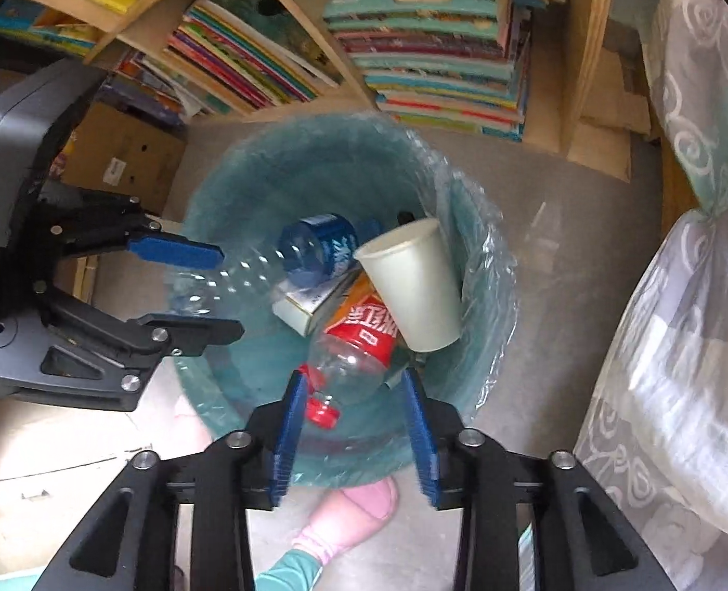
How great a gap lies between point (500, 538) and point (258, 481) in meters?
0.053

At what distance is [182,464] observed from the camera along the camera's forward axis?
6.2 centimetres

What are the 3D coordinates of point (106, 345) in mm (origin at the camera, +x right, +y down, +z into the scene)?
(-95, 18, 89)

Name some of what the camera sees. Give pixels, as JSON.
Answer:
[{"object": "cardboard box", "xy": [125, 155]}, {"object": "teal plastic bag", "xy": [245, 170]}, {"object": "blue-labelled clear bottle", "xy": [320, 243]}, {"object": "red cap", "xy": [322, 414]}, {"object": "white paper cup", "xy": [414, 285]}, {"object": "small white box", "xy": [304, 303]}]

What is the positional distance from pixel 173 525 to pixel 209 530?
0.023 m

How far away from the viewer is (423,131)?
0.421 m

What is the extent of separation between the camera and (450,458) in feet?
0.231

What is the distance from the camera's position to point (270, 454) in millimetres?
70

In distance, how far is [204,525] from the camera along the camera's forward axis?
0.041 metres

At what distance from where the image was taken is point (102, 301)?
2.477 feet

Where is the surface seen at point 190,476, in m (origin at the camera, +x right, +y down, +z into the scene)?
(-0.041, 0.043, 0.059)

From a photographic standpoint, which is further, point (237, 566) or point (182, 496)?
point (182, 496)

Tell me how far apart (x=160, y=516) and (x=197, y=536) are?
18 millimetres

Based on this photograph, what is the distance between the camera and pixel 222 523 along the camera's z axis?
0.043m

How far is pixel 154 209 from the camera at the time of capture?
24.86 inches
